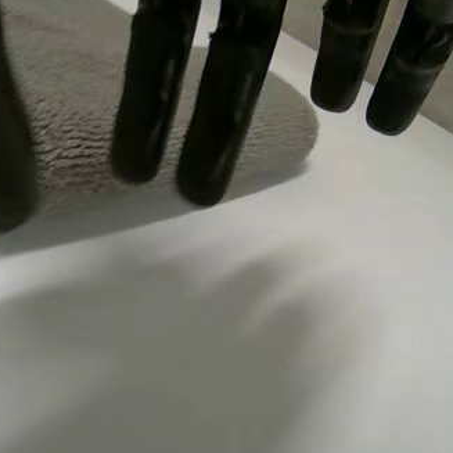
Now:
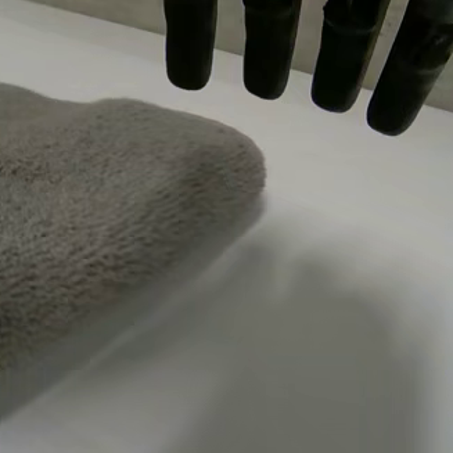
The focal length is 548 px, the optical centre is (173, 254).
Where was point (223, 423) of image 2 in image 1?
[249, 282]
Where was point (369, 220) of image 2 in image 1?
[383, 204]
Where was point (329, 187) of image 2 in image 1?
[359, 172]
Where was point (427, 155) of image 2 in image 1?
[447, 177]
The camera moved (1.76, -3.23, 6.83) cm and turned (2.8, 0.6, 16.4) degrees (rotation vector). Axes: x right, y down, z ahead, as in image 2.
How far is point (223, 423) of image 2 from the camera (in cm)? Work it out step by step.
Same point in image 1: (249, 282)
Lens distortion: small
Without the rotation = (249, 282) rotated by (-2.8, -0.6, -16.4) degrees = (252, 287)
Disparity in y = 287 − 423 = -136 px
Pixels from centre = 287 − 254 = 33 px
Depth = (focal length × move down − pixels from centre × move ahead) ÷ disparity = (548 × (-3.23) − 33 × 6.83) ÷ (-136) = (-1770.04 − 225.39) ÷ (-136) = -1995.43 ÷ (-136) = 14.7 cm
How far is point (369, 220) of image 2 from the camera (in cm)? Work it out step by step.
Same point in image 1: (383, 204)
Lens distortion: small
Without the rotation = (383, 204) rotated by (-2.8, -0.6, -16.4) degrees = (357, 175)
Disparity in y = 175 − 220 = -45 px
Pixels from centre = 175 − 254 = -79 px
Depth = (focal length × move down − pixels from centre × move ahead) ÷ disparity = (548 × (-3.23) − (-79) × 6.83) ÷ (-45) = (-1770.04 − (-539.57)) ÷ (-45) = -1230.47 ÷ (-45) = 27.3 cm
